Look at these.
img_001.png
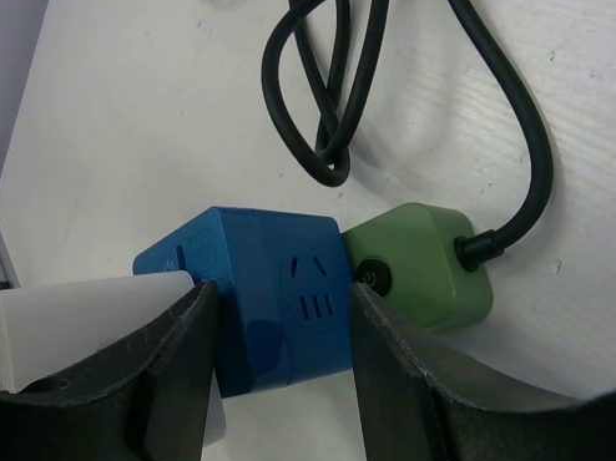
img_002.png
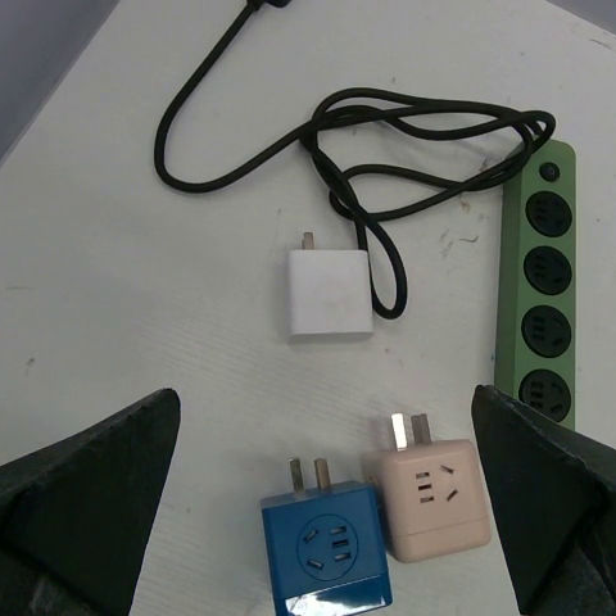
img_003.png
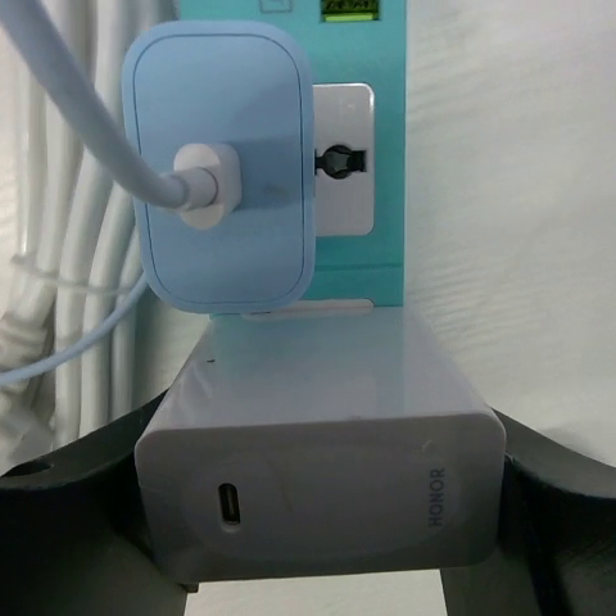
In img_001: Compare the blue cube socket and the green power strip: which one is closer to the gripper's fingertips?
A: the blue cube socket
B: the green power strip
A
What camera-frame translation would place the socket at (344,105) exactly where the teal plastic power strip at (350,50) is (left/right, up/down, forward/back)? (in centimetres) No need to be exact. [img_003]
Right by 0 centimetres; up by 1 centimetre; back by 0 centimetres.
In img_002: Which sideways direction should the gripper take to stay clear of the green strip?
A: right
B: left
B
